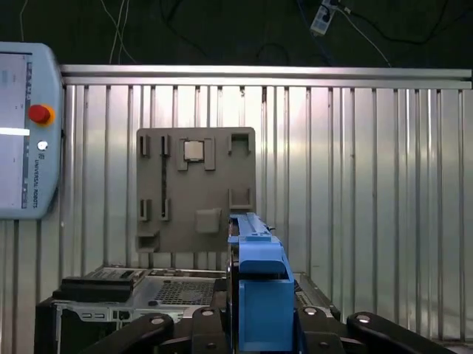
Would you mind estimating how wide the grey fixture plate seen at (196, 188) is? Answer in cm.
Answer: about 20.8 cm
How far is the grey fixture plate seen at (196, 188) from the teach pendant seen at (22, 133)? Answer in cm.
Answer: about 30.5 cm
